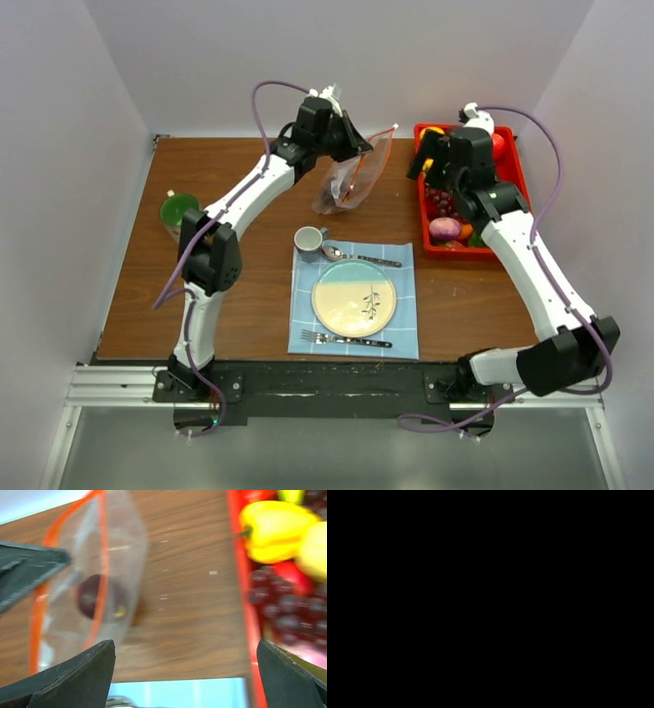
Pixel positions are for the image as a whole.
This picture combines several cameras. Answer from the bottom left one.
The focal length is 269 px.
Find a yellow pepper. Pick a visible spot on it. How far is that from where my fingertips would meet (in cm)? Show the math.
Where the fingertips would meet: at (185, 645), depth ≈ 14.9 cm
Yellow pepper: at (274, 530), depth ≈ 31.4 cm
Forward = object depth − fingertip depth = 31.4 − 14.9 = 16.5 cm
Right of the fingertips ≈ 10.4 cm
Down from the fingertips ≈ -11.6 cm
Total distance = √(forward² + right² + down²) = √(16.5² + 10.4² + (-11.6)²) = 22.7 cm
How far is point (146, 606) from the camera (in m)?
0.471
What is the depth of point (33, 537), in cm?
57.6
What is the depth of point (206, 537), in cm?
46.4
